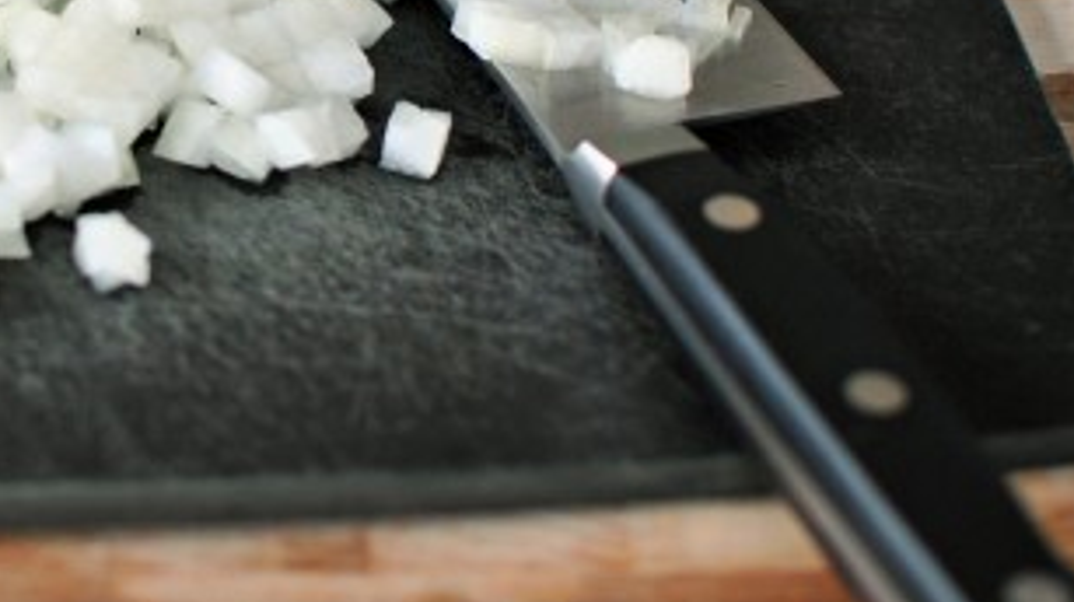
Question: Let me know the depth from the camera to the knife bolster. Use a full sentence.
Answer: The knife bolster sits 23.0 inches from the camera.

